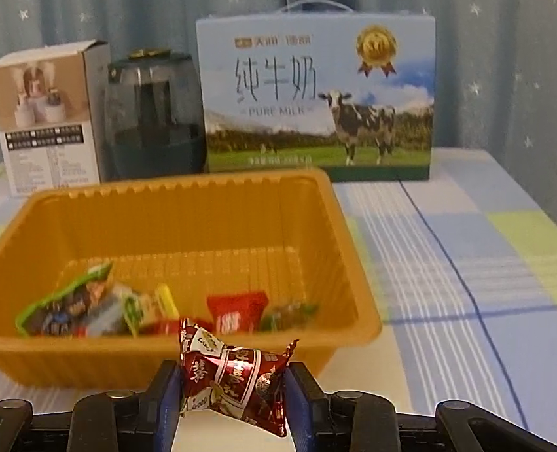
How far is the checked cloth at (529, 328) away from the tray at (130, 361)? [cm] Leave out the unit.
29.2

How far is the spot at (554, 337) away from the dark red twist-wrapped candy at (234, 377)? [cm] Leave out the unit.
29.9

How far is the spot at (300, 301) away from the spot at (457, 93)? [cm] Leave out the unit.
51.9

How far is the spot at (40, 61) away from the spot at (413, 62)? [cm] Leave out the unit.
44.4

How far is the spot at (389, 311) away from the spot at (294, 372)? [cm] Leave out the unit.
25.8

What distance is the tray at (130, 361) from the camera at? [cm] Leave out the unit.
26.9

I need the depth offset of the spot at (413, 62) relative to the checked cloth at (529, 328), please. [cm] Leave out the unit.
19.2

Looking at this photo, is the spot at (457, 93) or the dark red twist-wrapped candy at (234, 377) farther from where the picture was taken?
spot at (457, 93)

